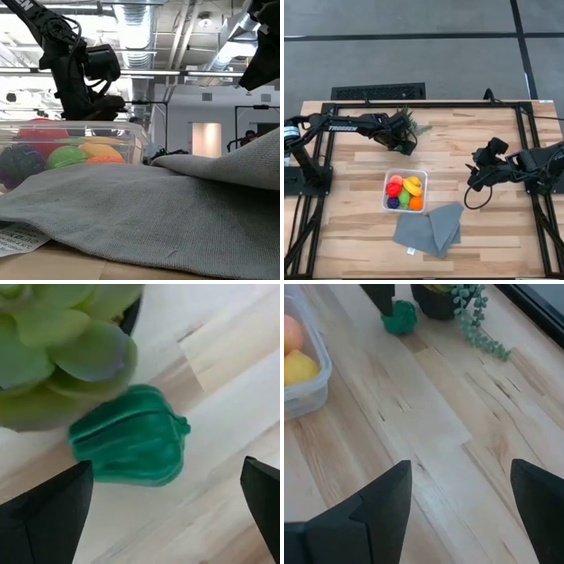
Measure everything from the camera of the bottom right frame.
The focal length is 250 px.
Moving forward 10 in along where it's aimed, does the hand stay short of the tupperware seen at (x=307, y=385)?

no

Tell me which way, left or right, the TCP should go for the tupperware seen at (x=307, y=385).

left

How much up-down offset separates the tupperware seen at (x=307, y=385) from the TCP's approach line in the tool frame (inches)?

0.4 up

